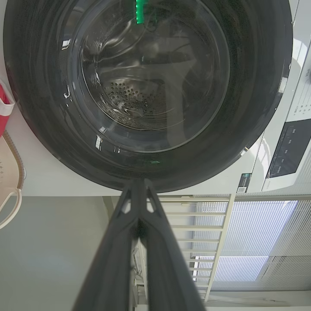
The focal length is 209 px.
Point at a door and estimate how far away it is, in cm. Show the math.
Pixel: (43, 107)
Edge pixels: (15, 96), (279, 96)
Size in the image = 279 - 15 = 264 px
Physical size: about 45.6 cm
Distance from the camera = focal length * physical size / size in the image = 209 * 45.6 / 264 = 36.1 cm
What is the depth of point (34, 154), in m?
0.500
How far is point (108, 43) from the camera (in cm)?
38.7
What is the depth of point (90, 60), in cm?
40.1
